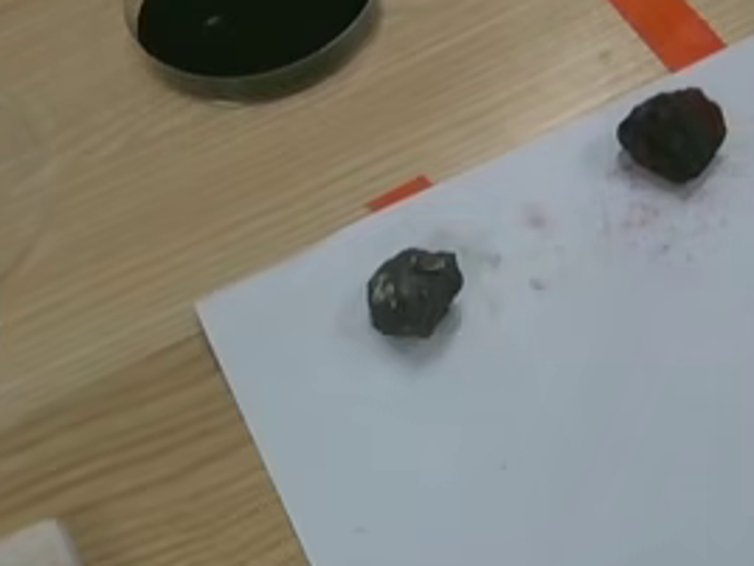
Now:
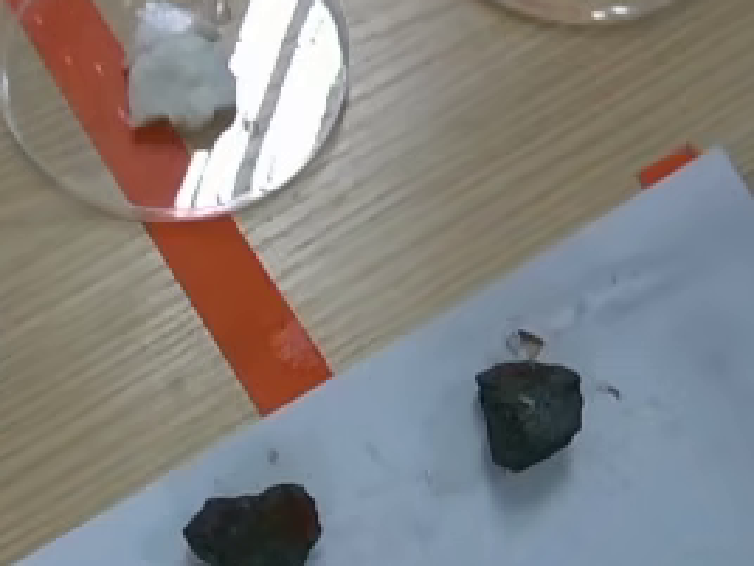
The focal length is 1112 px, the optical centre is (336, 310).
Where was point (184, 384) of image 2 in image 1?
[610, 55]
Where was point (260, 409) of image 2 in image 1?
[670, 69]
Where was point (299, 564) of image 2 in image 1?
[708, 158]
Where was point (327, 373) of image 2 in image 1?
[723, 45]
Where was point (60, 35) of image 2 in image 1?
out of view
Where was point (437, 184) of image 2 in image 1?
out of view
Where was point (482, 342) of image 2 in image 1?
out of view
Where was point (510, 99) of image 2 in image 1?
out of view
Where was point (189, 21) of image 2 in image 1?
out of view
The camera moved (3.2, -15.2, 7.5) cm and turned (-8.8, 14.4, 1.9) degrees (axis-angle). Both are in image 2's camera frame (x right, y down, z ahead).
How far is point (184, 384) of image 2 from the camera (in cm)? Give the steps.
In image 1: (610, 55)
Lens distortion: small
With the camera's turn undone = (610, 55) rotated by (8.8, -14.4, -1.9) degrees = (319, -128)
Parallax in y = -128 − 384 = -512 px
Pixels from centre = -128 − 310 = -438 px
Depth = (focal length × move down − pixels from centre × move ahead) / parallax = (1112 × (-15.2) − (-438) × 7.5) / (-512) = (-16902.4 − (-3285)) / (-512) = -13617.4 / (-512) = 26.6 cm
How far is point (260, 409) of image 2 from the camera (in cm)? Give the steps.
In image 1: (670, 69)
Lens distortion: small
With the camera's turn undone = (670, 69) rotated by (8.8, -14.4, -1.9) degrees = (378, -110)
Parallax in y = -110 − 409 = -519 px
Pixels from centre = -110 − 310 = -420 px
Depth = (focal length × move down − pixels from centre × move ahead) / parallax = (1112 × (-15.2) − (-420) × 7.5) / (-519) = (-16902.4 − (-3150)) / (-519) = -13752.4 / (-519) = 26.5 cm
